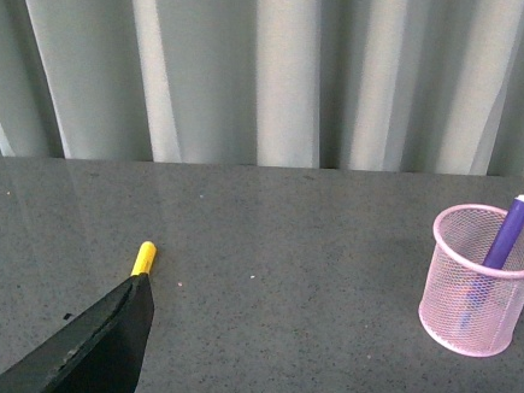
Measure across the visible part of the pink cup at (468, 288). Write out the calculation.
True size ≈ 12.3 cm
Endpoints: (442, 343), (507, 211)
Size in the image = √((507 − 442)² + (343 − 211)²) = 147 px
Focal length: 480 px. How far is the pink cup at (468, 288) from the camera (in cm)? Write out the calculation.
Distance = focal length × true size / size in the image = 480 × 12.3 / 147 = 40.2 cm
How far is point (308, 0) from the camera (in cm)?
54.0
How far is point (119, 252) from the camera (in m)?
0.494
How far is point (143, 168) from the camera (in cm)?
65.4
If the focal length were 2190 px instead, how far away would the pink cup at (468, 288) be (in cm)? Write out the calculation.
Distance = focal length × true size / size in the image = 2190 × 12.3 / 147 = 183.2 cm
